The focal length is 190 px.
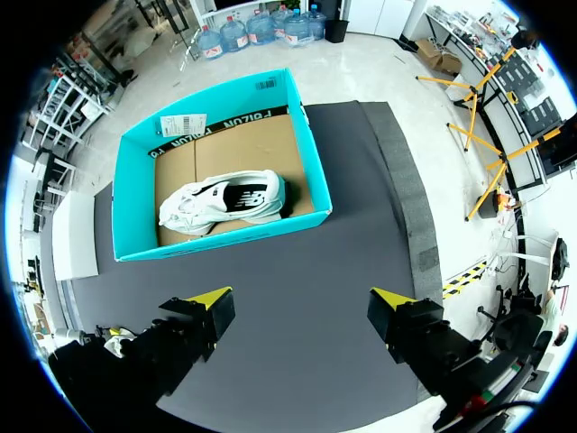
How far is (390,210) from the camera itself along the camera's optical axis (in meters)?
0.390

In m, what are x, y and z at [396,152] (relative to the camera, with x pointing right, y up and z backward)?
(0.235, 0.175, -0.409)

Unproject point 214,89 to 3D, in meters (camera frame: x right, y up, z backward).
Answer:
(-0.166, 0.250, -0.265)

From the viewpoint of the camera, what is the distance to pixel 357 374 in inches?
13.45

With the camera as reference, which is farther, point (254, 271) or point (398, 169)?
point (398, 169)

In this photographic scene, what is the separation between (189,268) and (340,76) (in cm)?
185.4

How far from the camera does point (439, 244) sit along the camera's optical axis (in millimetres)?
1155

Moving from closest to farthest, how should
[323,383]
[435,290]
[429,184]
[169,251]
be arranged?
[169,251], [323,383], [435,290], [429,184]

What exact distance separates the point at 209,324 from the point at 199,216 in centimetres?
26.4

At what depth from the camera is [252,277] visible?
14.65 inches

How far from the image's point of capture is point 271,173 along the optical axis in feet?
0.890

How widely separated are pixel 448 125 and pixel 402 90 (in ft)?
1.874

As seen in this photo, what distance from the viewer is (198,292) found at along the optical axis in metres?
0.367

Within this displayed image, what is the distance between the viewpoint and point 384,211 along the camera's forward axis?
15.33 inches

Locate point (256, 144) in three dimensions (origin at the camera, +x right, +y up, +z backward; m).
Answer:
(-0.104, 0.177, -0.400)

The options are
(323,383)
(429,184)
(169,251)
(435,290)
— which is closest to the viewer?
(169,251)

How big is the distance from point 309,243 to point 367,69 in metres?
1.960

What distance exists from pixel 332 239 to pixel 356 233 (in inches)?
2.11

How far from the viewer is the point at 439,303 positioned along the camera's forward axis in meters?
0.365

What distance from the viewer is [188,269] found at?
0.372 m

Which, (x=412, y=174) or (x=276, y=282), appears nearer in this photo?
(x=276, y=282)

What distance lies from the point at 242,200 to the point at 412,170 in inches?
15.87

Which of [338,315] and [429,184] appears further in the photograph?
[429,184]
